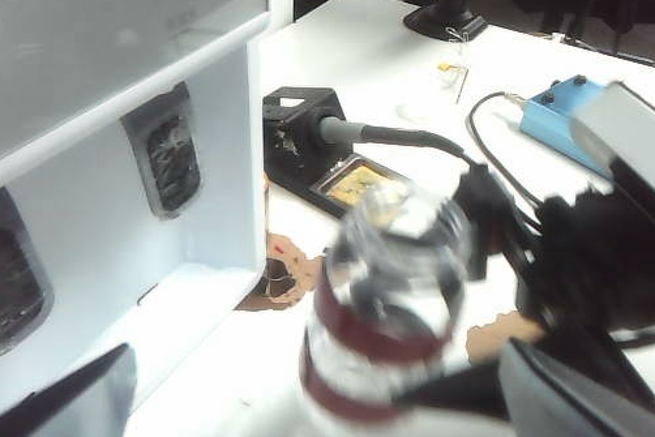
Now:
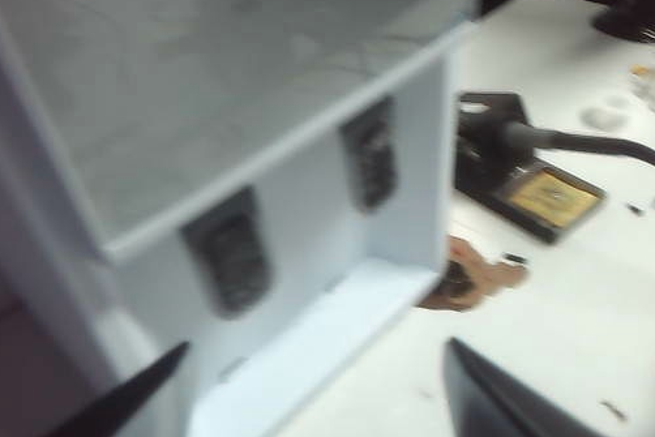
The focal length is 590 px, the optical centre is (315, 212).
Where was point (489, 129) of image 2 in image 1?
[305, 124]
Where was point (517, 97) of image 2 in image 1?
[331, 92]
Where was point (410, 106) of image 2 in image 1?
[210, 101]
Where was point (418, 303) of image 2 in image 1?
[236, 306]
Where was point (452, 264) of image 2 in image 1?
[272, 262]
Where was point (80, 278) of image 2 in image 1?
out of view
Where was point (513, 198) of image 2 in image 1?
[330, 192]
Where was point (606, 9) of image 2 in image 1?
[416, 10]
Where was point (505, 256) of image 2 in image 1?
[324, 249]
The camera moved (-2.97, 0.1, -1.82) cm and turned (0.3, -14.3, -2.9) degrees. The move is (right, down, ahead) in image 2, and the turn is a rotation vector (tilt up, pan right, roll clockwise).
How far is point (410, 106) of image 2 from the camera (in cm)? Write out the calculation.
Match in image 1: (210, 101)
Lens distortion: small
Without the rotation = (210, 101) rotated by (-0.3, 14.3, 2.9) degrees = (364, 104)
Disparity in x = 364 - 410 = -46 px
Pixels from centre = 364 - 315 = 49 px
Depth = (focal length × move right - pixels from centre × move ahead) / disparity = (590 × (-2.97) - 49 × (-1.82)) / (-46) = (-1752.3 - (-89.18)) / (-46) = -1663.12 / (-46) = 36.2 cm
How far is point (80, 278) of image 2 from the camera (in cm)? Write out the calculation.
Match in image 1: out of view, so can't triangulate
Depth ≈ 23.2 cm
